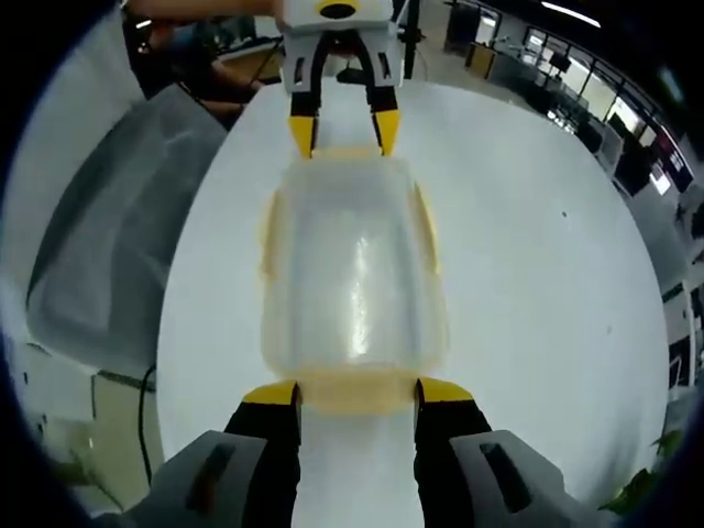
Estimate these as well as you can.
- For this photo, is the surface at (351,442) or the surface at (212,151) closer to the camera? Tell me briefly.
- Looks like the surface at (351,442).
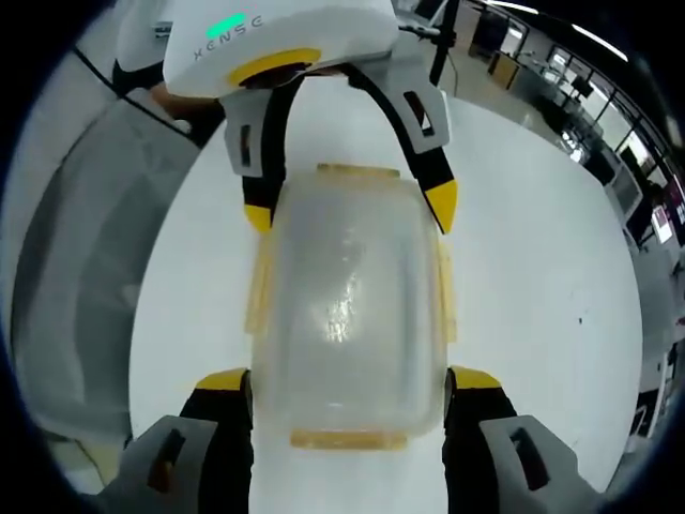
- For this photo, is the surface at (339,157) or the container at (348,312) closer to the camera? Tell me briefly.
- Looks like the container at (348,312).
